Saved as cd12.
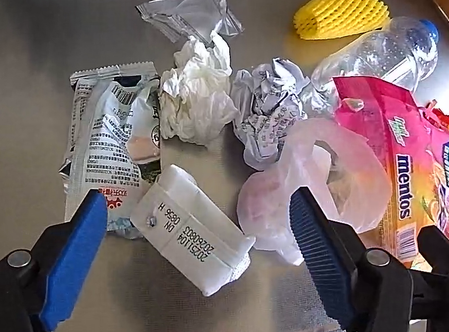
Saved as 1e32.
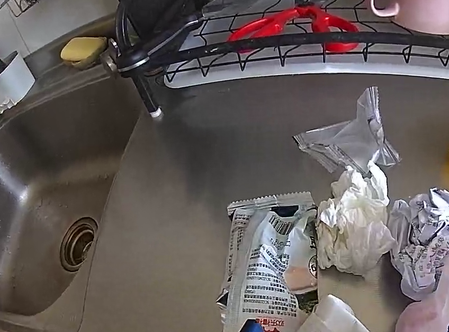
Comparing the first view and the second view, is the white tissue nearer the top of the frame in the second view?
no
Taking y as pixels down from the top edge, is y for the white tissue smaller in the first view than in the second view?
yes
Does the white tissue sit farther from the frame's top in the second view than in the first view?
yes
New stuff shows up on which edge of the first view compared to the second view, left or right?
right
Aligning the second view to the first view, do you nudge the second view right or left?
left
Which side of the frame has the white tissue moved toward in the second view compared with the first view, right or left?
right
